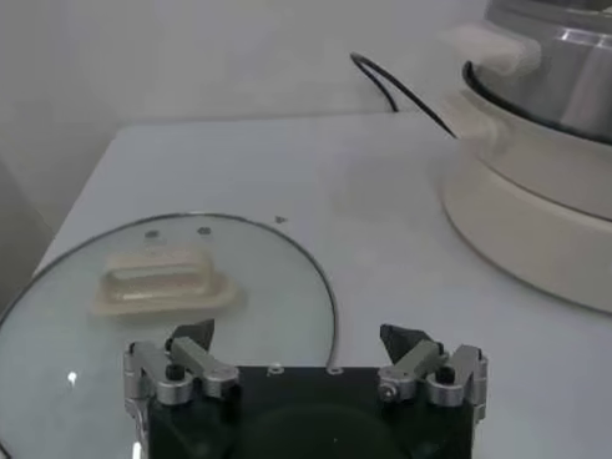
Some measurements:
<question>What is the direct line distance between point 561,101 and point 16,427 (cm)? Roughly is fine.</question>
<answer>43</answer>
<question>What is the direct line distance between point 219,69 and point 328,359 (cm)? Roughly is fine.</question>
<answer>46</answer>
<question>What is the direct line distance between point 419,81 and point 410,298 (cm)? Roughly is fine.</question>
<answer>40</answer>
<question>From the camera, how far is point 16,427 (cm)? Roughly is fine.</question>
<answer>25</answer>
